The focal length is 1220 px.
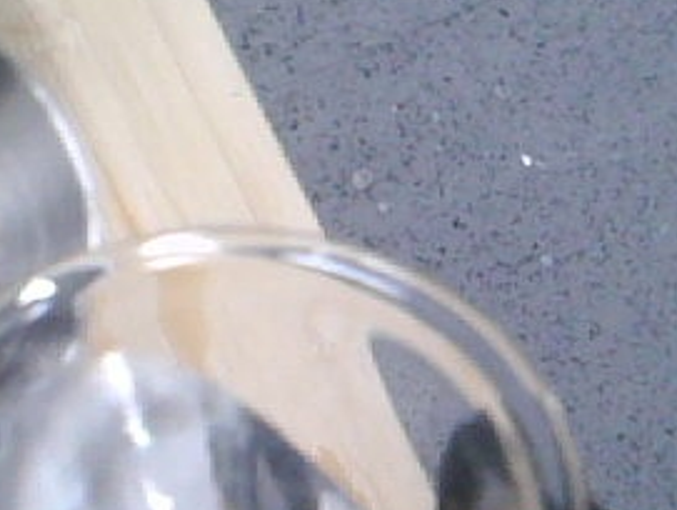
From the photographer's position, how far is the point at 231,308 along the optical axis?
10.7 cm

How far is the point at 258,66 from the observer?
0.323 metres

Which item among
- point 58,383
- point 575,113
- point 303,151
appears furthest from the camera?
point 575,113

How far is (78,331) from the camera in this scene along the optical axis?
10.6cm

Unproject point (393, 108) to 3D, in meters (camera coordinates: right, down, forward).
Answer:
(0.016, -0.042, 0.349)

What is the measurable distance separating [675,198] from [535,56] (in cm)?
6.8

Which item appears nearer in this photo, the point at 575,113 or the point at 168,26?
the point at 168,26

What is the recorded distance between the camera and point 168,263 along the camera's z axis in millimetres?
104

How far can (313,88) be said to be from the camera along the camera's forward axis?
333 mm

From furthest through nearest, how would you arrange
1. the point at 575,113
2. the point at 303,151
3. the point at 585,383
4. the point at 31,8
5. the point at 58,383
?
1. the point at 575,113
2. the point at 585,383
3. the point at 303,151
4. the point at 31,8
5. the point at 58,383

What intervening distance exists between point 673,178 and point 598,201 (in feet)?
0.125

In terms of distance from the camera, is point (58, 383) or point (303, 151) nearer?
point (58, 383)

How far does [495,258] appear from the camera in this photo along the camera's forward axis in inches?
14.08

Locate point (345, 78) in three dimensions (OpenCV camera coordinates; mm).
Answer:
(2, -49, 341)

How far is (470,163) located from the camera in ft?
1.185

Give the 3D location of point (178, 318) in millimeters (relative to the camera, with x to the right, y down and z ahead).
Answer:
(-14, 6, 107)

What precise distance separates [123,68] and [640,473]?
196 millimetres

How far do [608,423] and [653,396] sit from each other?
22 mm

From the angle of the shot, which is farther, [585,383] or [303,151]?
[585,383]

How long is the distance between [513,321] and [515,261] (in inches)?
0.72

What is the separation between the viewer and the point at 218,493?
11.3 cm

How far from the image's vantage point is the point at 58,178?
0.406 feet

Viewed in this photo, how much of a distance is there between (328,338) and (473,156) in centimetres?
26.0
